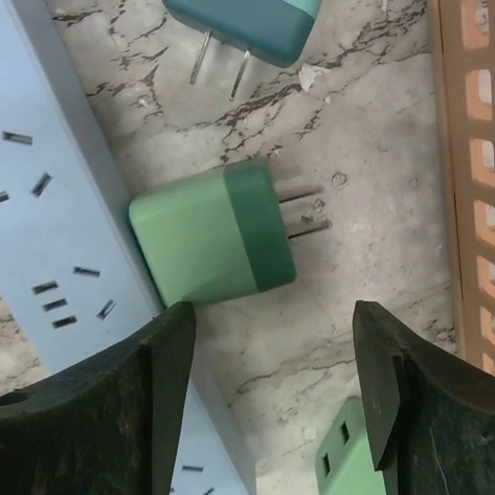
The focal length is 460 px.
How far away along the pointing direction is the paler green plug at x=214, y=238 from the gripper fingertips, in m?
Approx. 0.013 metres.

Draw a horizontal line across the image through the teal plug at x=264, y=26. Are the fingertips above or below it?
The fingertips appear below the teal plug at x=264, y=26 in the image.

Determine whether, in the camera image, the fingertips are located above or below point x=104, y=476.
The fingertips appear above point x=104, y=476 in the camera image.

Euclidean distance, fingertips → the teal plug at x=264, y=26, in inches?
It's 3.3 inches.

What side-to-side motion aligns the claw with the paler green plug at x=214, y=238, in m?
Close to 0.019 metres to the left.

